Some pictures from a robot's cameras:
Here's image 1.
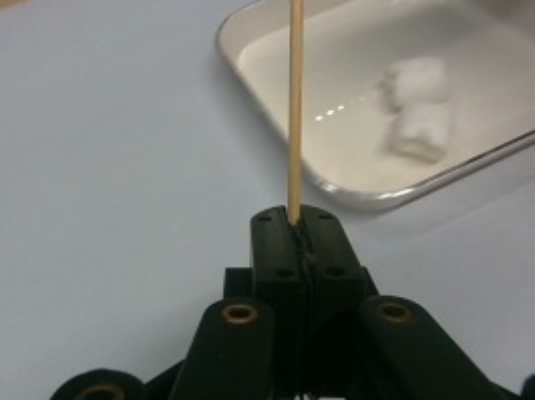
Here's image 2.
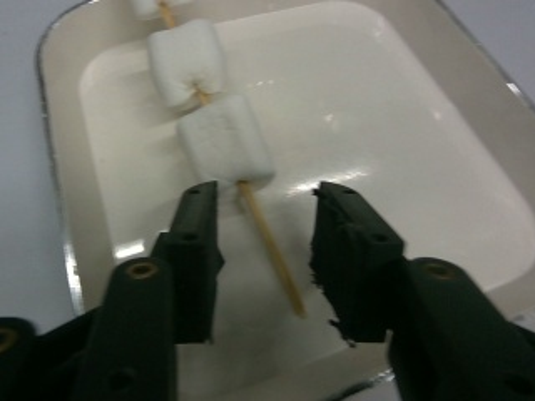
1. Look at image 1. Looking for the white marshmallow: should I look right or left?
right
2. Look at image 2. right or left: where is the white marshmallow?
left
